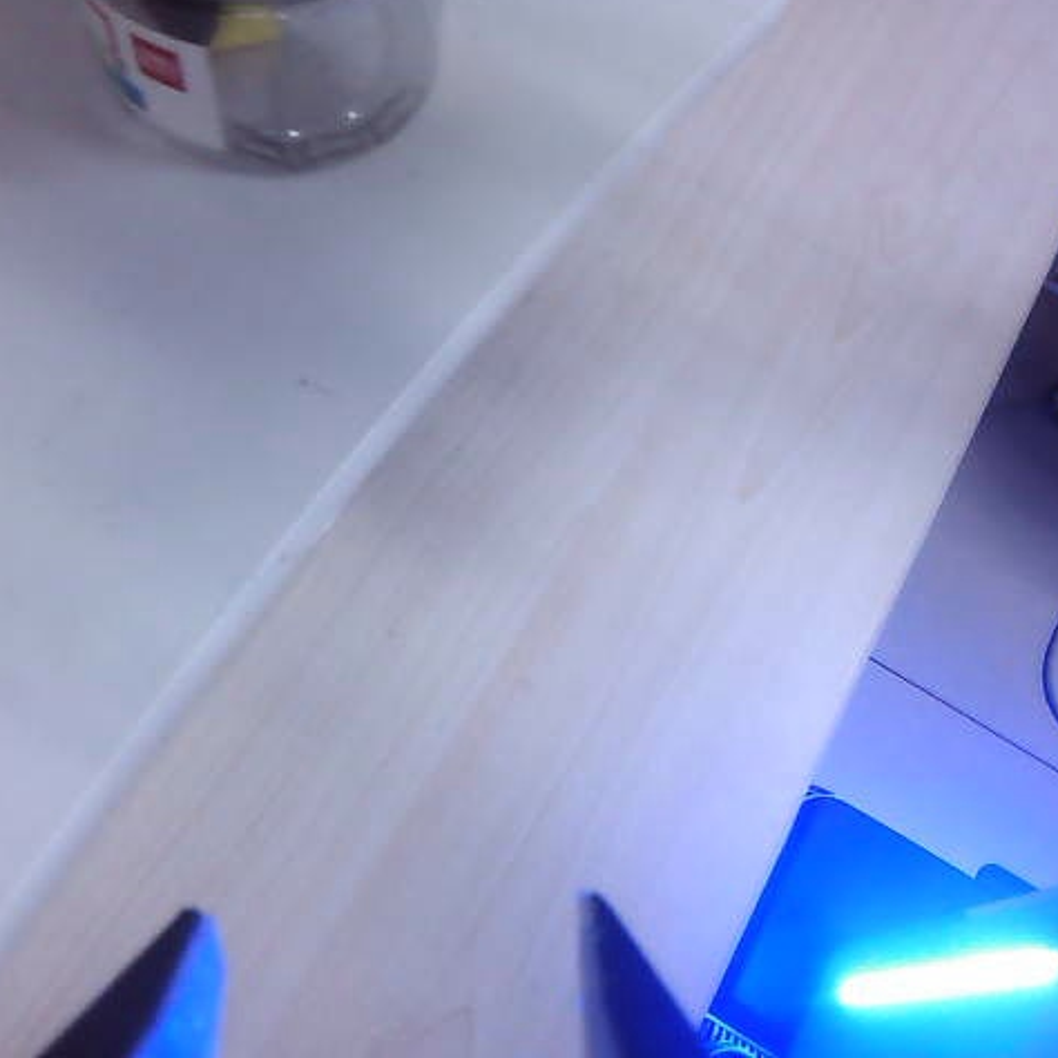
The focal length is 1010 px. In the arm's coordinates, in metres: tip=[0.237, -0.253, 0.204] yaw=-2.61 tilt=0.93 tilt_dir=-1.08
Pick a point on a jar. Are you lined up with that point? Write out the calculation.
Jar: pixel (291, 77)
Going straight down, the gripper lands at: (415, 967)
Offset right in the image ~ -0.042 m
Offset up in the image ~ 0.206 m
Image right, in the arm's axes = (cos(yaw), sin(yaw)) = (cos(-2.61), sin(-2.61)) = (-0.862, -0.507)
Image up, in the arm's axes = (-sin(yaw), cos(yaw)) = (0.507, -0.862)
Move = offset right * image right + offset up * image up = -0.042 * (-0.862, -0.507) + 0.206 * (0.507, -0.862) = (0.141, -0.156) m
Goal = tip + move = (0.237, -0.253) + (0.141, -0.156) = (0.378, -0.409) m
Distance to move = sqrt(0.141**2 + (-0.156)**2) = 0.210 m
Lined up (within 0.02 m)? 0.210 >= 0.02, so no
